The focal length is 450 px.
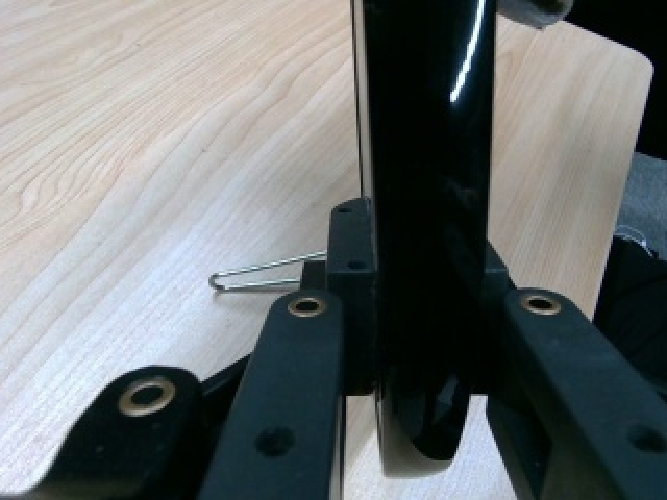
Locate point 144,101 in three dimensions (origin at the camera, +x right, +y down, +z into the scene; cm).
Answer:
(-11.7, -9.3, 28.8)

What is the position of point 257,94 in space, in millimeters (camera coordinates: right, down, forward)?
(-50, -104, 304)

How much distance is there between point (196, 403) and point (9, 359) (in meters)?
0.171

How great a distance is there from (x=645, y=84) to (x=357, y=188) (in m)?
0.300

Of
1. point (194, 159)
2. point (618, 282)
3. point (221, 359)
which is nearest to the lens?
point (221, 359)

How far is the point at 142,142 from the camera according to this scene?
0.268 meters

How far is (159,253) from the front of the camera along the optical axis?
225 millimetres

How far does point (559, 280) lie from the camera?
0.241 metres

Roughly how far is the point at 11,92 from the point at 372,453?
0.949 ft

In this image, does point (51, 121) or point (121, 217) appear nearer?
point (121, 217)

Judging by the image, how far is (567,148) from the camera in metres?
0.309

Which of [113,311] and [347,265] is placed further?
[113,311]

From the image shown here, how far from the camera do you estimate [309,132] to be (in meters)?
0.288

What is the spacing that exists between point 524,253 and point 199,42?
0.268 meters

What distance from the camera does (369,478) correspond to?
175mm

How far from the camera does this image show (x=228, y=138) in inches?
10.90

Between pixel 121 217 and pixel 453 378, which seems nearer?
pixel 453 378

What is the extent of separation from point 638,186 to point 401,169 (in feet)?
4.982

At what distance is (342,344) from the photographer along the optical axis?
2.78 inches

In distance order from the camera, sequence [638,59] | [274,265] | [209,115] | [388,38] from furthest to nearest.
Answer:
[638,59], [209,115], [274,265], [388,38]

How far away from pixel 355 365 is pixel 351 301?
0.040ft

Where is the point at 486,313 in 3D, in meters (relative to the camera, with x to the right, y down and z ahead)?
(0.029, 0.012, 0.082)

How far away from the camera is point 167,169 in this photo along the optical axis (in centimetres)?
25.8
